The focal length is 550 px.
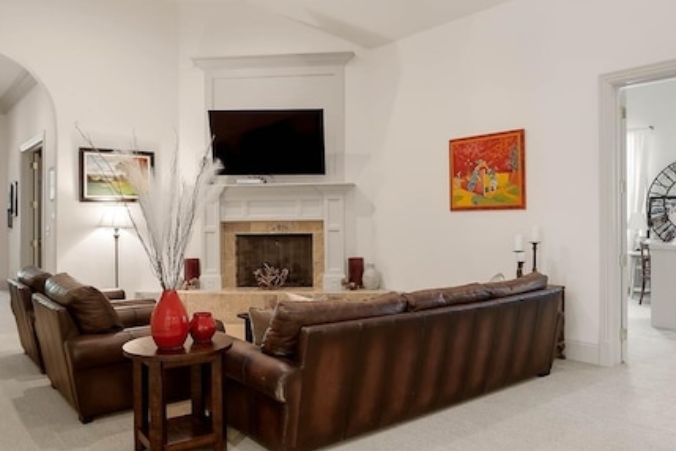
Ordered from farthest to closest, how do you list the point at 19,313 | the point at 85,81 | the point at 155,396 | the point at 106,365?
the point at 85,81 → the point at 19,313 → the point at 106,365 → the point at 155,396

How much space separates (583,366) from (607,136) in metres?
1.87

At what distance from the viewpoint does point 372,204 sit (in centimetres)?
654

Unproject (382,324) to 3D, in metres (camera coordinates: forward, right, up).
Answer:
(2.92, 0.24, -0.52)

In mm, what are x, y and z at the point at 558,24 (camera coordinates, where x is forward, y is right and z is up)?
(4641, 1891, 1719)

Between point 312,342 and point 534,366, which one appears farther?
point 534,366

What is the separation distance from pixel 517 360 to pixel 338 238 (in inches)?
126

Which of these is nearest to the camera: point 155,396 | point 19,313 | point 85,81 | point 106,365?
point 155,396

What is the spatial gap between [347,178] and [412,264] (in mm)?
1321

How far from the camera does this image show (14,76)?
8.26 meters

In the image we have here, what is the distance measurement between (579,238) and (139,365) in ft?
11.6

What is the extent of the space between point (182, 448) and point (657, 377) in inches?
135

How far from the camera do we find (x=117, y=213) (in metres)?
6.47

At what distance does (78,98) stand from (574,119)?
17.1 ft

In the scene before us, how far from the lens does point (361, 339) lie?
9.34 feet

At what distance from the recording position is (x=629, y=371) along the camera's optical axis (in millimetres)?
4241

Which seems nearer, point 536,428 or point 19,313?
point 536,428

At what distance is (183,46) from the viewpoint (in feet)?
22.8

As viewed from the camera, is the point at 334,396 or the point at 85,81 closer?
the point at 334,396

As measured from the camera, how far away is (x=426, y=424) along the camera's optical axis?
10.5 feet

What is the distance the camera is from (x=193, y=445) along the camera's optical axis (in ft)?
9.12

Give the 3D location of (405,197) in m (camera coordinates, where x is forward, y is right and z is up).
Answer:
(6.18, 0.77, 0.31)

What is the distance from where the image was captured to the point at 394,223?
632 cm
